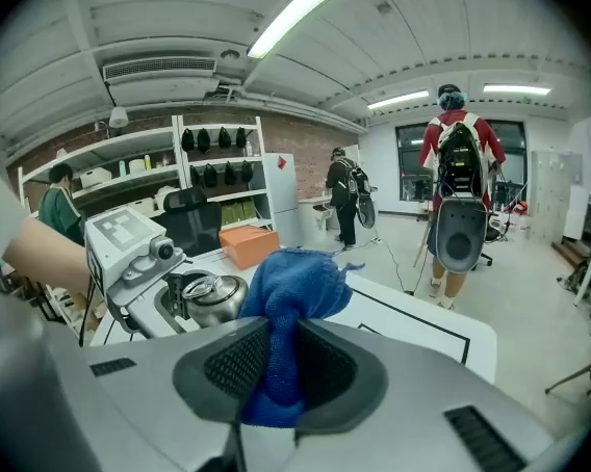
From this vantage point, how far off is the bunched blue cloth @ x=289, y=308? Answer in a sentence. In this image, the depth of the bunched blue cloth @ x=289, y=308 is roughly 0.095 metres.
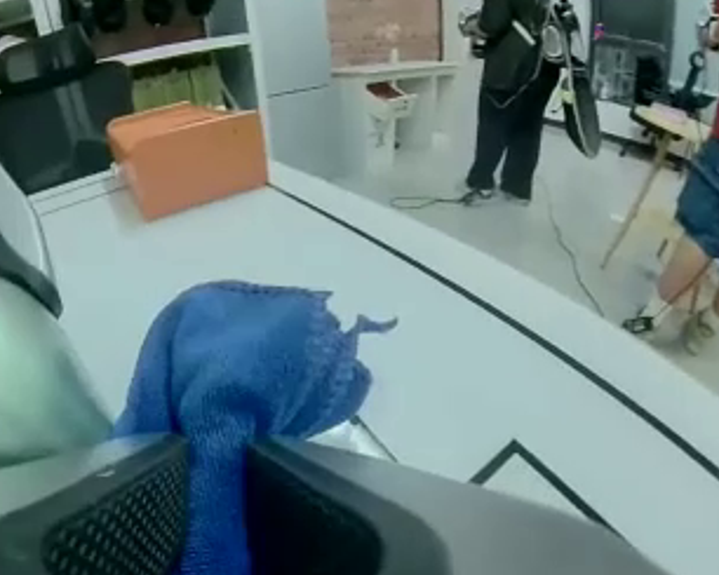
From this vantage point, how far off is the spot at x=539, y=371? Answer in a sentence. In this image, the depth of the spot at x=539, y=371 is roughly 0.191 metres.
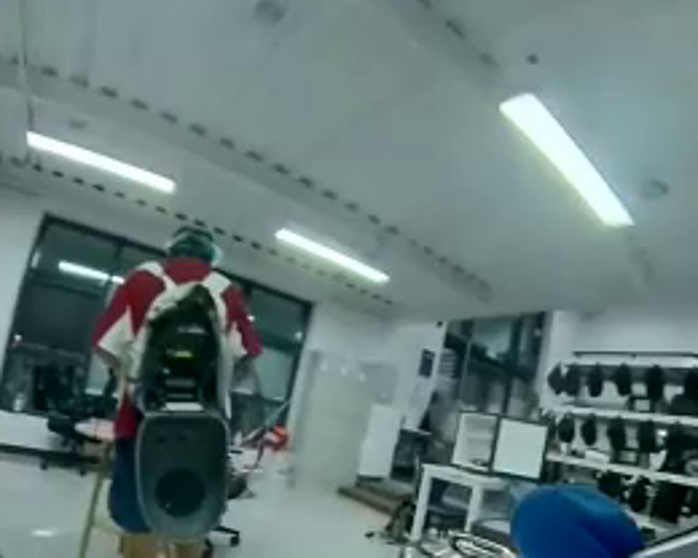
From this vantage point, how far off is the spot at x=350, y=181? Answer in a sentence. In this image, the depth of the spot at x=350, y=181 is roughly 3.730 metres.
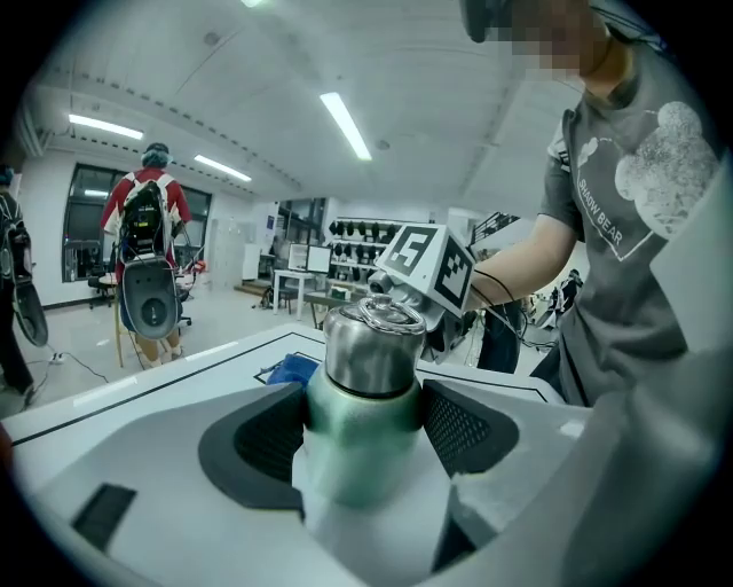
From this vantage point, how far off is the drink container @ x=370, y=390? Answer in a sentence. In this image, the depth of the drink container @ x=370, y=390 is roughly 0.065 metres.
